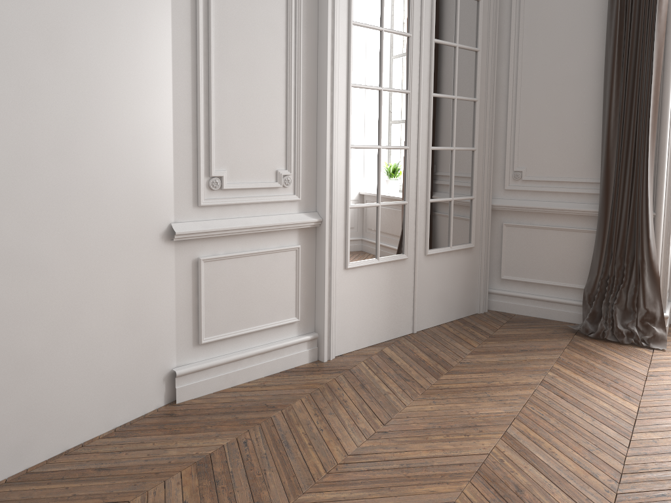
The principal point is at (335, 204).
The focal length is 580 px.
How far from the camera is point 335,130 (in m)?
3.07

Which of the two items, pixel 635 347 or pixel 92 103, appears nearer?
pixel 92 103

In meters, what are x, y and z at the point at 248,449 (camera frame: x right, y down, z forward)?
(-0.34, 0.94, 2.22)

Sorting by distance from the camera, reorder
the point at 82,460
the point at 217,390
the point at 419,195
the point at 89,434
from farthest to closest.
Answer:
1. the point at 419,195
2. the point at 217,390
3. the point at 89,434
4. the point at 82,460

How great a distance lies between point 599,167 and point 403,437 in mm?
2397

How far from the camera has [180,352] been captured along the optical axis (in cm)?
265

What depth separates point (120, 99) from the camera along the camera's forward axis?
2.30 m

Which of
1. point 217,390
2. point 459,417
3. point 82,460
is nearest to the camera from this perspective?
point 82,460

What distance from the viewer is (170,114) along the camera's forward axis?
252 centimetres

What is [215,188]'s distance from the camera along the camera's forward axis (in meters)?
2.69

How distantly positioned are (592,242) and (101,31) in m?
3.22

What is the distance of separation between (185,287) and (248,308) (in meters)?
0.37

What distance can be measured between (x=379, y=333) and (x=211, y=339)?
113 centimetres

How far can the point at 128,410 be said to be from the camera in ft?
7.98

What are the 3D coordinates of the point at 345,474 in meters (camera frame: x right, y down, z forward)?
(0.04, 0.96, 2.06)

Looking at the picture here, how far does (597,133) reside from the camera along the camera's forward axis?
3807 millimetres

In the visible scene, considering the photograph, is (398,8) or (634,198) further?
(634,198)

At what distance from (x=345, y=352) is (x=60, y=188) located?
5.95 feet

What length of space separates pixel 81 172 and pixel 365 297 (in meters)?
1.76

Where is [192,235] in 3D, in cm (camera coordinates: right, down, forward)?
(-64, 14, 259)

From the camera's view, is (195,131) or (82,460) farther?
(195,131)

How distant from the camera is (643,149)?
3.57 m

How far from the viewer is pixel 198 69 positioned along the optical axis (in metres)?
2.59
